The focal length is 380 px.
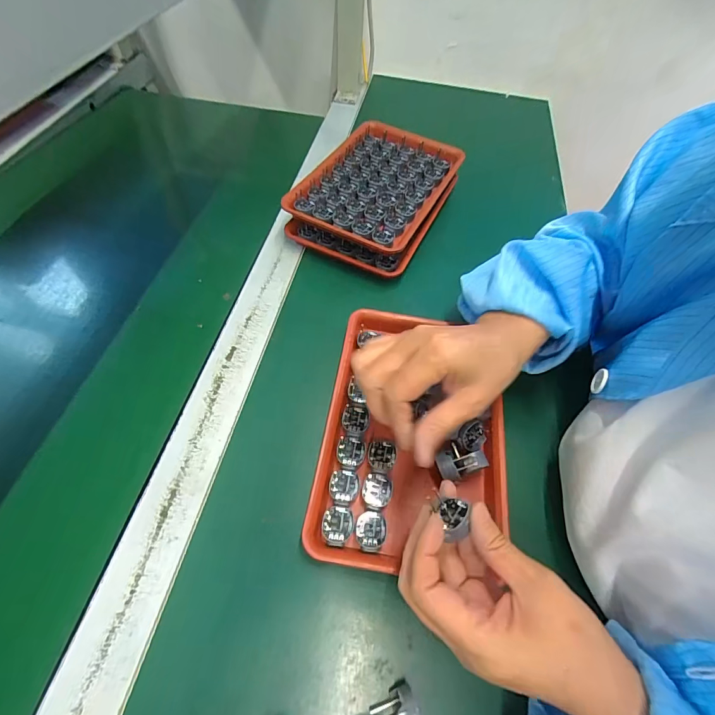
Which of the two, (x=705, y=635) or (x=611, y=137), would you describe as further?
(x=611, y=137)

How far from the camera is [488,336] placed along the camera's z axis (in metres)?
0.276

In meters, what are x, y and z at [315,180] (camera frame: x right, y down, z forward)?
(-0.052, -0.222, 0.474)

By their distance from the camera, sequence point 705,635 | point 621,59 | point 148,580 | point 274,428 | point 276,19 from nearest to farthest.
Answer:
point 705,635 < point 148,580 < point 274,428 < point 621,59 < point 276,19

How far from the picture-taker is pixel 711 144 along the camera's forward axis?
244mm

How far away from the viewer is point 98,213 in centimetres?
70.0

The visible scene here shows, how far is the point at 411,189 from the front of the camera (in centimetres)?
48.8

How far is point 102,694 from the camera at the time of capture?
0.252 meters

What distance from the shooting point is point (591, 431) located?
0.280 m

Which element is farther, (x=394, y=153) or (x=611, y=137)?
(x=611, y=137)

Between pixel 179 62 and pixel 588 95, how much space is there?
0.809 metres

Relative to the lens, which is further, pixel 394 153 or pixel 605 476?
pixel 394 153

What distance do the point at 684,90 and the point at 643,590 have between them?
94.6cm

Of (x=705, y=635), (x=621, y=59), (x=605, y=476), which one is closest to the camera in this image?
(x=705, y=635)

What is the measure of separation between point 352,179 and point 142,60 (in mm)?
628

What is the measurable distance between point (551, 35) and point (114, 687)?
39.74 inches

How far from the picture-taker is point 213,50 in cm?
71.6

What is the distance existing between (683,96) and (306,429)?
96.5 centimetres

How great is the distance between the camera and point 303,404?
1.710 feet

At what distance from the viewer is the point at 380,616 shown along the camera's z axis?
287 mm

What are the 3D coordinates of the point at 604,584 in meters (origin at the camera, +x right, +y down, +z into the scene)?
(0.178, 0.164, 0.273)

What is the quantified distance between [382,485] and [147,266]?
74.2 cm

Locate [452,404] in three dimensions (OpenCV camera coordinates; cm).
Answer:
(6.7, 3.3, 26.6)
